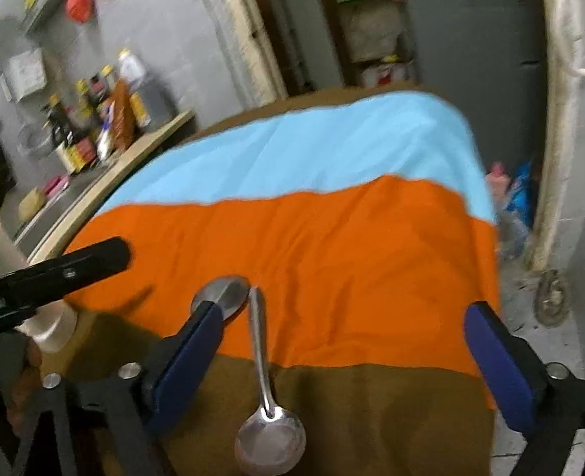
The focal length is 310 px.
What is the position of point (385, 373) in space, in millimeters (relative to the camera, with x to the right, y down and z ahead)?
(45, 70, 144)

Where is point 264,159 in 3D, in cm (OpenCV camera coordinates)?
(-3.2, -8.7, 34.3)

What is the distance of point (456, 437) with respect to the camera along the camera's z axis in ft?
0.368

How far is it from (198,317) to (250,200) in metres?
0.214

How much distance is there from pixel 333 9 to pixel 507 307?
5.781 feet

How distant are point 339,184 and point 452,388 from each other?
189 mm

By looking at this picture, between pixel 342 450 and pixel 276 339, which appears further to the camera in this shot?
pixel 276 339

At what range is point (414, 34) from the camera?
761 millimetres

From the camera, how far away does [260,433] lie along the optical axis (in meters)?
0.129

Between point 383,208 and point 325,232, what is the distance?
4.8 cm

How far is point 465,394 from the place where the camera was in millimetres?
127

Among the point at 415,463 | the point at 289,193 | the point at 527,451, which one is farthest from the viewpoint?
the point at 289,193

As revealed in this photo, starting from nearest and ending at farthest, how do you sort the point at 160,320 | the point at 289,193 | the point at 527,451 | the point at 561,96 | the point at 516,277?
the point at 527,451, the point at 160,320, the point at 289,193, the point at 561,96, the point at 516,277

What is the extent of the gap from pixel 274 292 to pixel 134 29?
0.870m

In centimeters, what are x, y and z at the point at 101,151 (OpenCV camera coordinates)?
(-57.6, -23.7, 78.1)

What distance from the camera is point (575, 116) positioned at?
0.451m

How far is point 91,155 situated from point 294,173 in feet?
2.681

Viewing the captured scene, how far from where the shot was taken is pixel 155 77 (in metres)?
0.750

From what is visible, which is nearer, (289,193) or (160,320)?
(160,320)

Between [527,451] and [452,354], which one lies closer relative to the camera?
[527,451]

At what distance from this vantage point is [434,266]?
18.4 centimetres

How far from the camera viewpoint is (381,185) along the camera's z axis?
0.243m

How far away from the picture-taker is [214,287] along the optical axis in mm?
228
